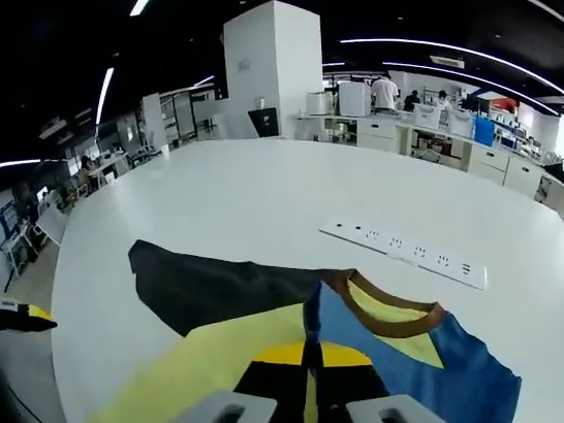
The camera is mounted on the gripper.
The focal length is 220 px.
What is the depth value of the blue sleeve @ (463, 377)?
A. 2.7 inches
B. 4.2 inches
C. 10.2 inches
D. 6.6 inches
B. 4.2 inches
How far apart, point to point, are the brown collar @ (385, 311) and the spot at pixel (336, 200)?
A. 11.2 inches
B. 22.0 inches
A. 11.2 inches
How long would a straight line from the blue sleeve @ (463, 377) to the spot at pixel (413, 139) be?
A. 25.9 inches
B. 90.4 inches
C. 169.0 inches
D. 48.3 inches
C. 169.0 inches
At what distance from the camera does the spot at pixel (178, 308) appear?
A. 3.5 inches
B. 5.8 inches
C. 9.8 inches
C. 9.8 inches
